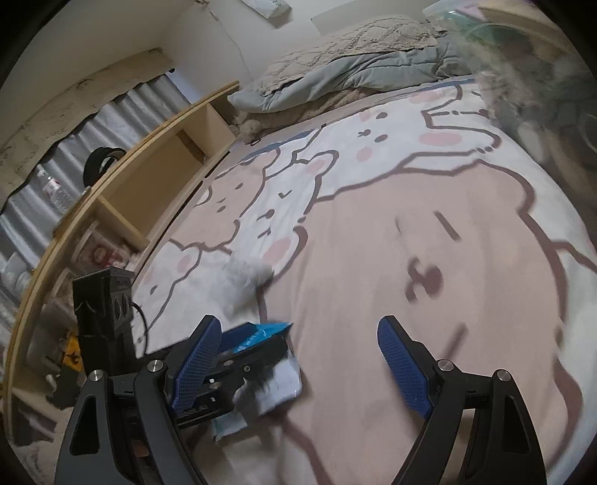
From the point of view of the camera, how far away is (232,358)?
0.142 meters

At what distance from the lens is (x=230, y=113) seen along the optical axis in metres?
1.126

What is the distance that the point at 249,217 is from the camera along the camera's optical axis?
0.404 m

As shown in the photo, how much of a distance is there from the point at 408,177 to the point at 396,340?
0.211m

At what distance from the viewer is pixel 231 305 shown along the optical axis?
25.9 centimetres

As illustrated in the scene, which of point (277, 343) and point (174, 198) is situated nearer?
point (277, 343)

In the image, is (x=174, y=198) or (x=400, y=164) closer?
(x=400, y=164)

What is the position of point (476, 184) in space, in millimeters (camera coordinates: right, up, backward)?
(170, 71, -168)

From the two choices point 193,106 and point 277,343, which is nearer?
point 277,343

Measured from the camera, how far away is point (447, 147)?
0.223 meters

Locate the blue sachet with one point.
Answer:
[261,332]

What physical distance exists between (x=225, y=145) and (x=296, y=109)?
1.626ft

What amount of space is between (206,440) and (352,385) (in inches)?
5.55

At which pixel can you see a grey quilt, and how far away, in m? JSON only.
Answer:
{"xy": [354, 66], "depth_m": 0.528}

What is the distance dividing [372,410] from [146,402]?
4.67 inches

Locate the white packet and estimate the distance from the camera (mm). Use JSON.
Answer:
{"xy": [283, 384], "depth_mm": 148}

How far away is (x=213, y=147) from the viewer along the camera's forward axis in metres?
1.064

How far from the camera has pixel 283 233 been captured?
30.0cm

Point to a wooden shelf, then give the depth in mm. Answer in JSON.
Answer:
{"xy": [157, 179], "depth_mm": 876}

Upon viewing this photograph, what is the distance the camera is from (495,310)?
101 mm

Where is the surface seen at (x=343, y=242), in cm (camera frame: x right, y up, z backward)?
(4.2, 1.5, -22.3)
